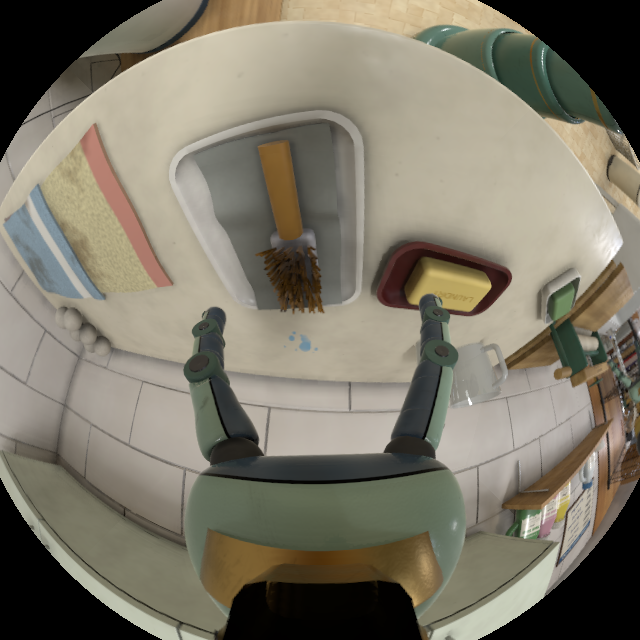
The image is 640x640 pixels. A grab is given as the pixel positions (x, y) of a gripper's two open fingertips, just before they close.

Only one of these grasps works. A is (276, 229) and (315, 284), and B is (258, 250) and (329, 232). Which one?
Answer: B

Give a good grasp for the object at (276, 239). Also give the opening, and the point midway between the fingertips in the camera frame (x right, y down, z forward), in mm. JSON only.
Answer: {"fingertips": [[255, 242], [330, 234]], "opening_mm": 70, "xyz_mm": [-26, -73, 180]}

